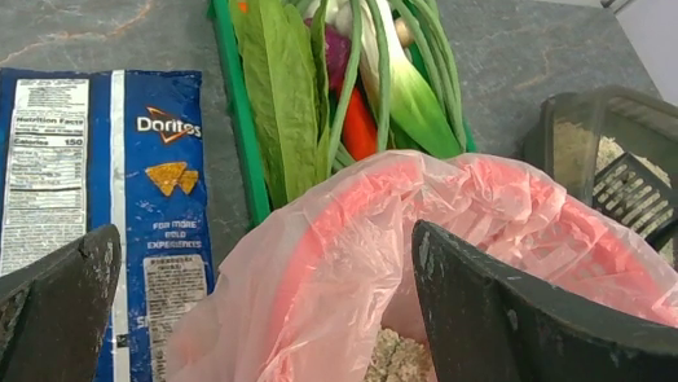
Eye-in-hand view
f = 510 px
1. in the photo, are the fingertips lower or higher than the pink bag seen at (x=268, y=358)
higher
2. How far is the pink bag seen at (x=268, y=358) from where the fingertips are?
around 3.1 inches
